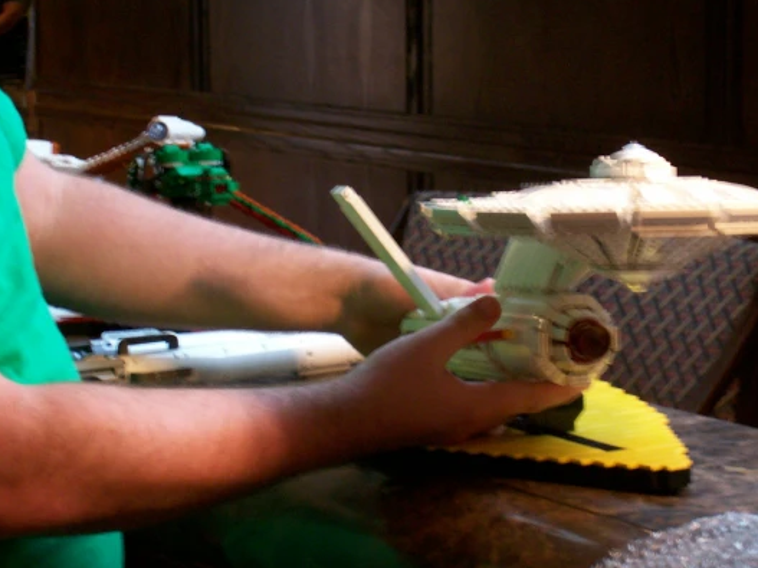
Q: what is distance of the white lego rod to the camera
I need it in cm.
A: ~166 centimetres
Q: Is the lego model on table @ (576, 324) less than 80 centimetres from the camera?
A: no
Q: Has the white plastic piece @ (217, 355) got more than 400 centimetres of space between it and the camera?
A: no
Q: Report the depth value at the yellow lego brick plate. I need it in cm.
A: ~160 centimetres
